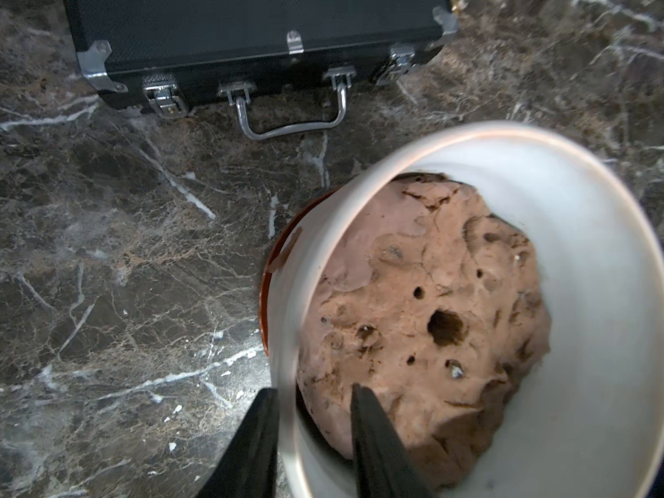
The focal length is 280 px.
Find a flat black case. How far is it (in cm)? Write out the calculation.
Pixel: (259, 39)
Edge pixels: (79, 69), (409, 69)
Apparent size = 409 - 79 = 330 px
True size: about 26.6 cm
Depth = focal length * true size / apparent size = 280 * 26.6 / 330 = 22.6 cm
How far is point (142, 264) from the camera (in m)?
0.250
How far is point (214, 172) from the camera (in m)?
0.263
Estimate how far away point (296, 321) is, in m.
0.093
